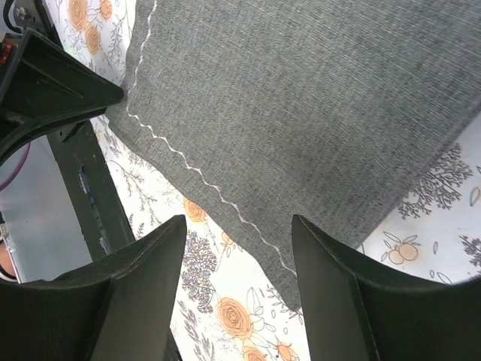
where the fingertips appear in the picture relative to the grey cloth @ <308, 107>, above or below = below
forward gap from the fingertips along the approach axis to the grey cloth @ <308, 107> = 7 cm
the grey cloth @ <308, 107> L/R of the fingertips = right
